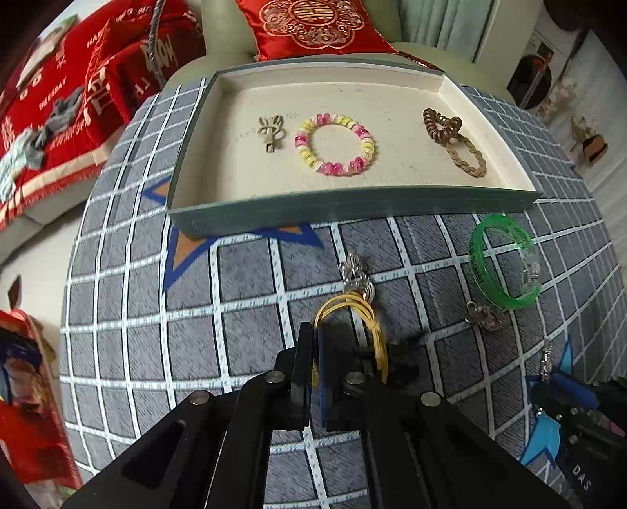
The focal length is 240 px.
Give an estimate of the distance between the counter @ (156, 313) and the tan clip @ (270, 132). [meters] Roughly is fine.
0.16 m
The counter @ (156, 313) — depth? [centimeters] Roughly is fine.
13 cm
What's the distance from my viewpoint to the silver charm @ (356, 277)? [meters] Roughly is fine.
0.14 m
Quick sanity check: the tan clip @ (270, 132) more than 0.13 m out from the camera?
yes
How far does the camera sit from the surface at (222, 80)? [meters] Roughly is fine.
0.20 m
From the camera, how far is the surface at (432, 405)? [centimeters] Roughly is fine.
6 cm
